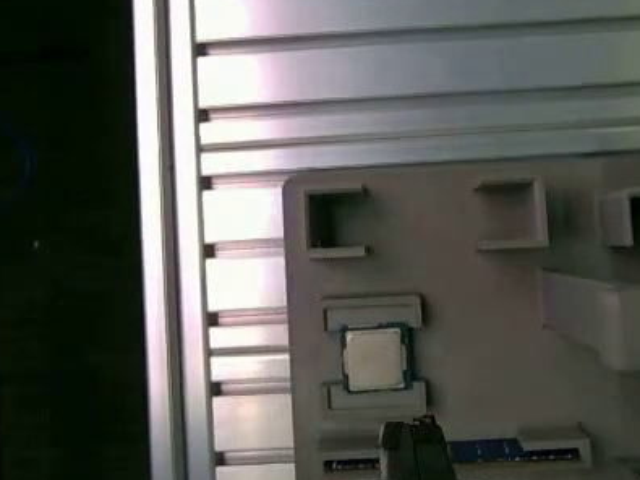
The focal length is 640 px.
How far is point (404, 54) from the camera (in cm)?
38.2
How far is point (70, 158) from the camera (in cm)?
125.6
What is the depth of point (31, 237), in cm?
124.7
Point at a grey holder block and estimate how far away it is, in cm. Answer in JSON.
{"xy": [635, 325], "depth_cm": 22.5}
